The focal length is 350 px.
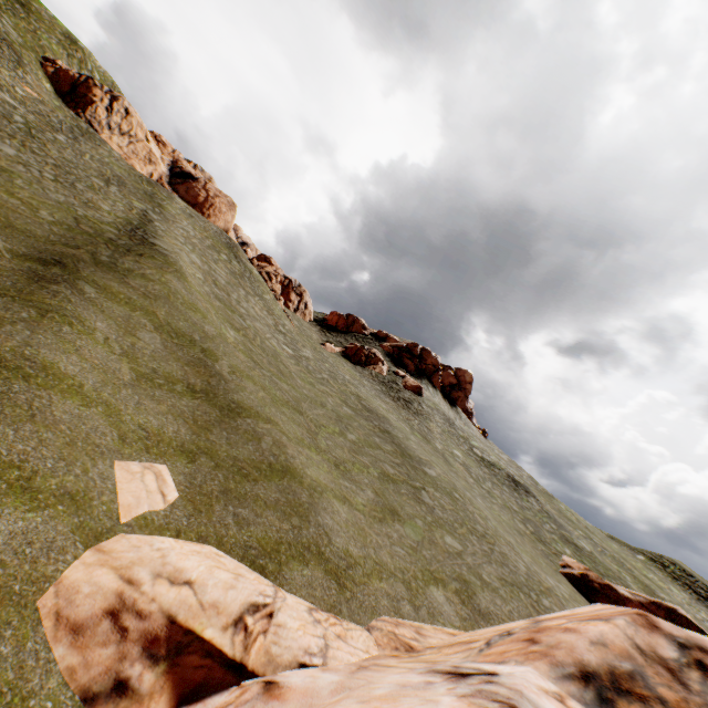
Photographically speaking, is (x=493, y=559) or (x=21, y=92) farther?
(x=21, y=92)

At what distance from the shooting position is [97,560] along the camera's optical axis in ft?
20.3

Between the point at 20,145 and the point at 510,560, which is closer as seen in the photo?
the point at 510,560

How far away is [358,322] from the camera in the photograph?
199ft

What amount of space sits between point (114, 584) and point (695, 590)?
69296mm

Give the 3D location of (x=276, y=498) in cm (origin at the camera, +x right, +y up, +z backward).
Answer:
(-242, -448, -1099)

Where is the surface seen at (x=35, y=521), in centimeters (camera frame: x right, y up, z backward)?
(-531, -280, -591)

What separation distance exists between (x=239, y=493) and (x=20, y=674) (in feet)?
19.2

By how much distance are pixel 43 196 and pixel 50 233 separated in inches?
194

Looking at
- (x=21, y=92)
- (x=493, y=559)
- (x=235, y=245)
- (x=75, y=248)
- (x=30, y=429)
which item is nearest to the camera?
(x=30, y=429)

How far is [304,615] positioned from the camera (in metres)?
7.48

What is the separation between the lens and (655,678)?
197 inches

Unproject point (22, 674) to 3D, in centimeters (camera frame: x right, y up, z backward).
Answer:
(-423, -409, -452)

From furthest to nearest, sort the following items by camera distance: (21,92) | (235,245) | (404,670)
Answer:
1. (235,245)
2. (21,92)
3. (404,670)

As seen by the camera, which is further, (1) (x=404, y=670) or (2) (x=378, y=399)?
(2) (x=378, y=399)

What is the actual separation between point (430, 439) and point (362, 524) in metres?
23.3

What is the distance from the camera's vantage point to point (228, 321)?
22.4 meters

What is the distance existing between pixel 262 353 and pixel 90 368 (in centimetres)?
1315

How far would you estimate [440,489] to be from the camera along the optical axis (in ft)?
71.6

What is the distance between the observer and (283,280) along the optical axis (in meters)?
53.2

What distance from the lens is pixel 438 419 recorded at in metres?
42.2

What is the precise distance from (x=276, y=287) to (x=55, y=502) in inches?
1639

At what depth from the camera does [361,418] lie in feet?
87.2
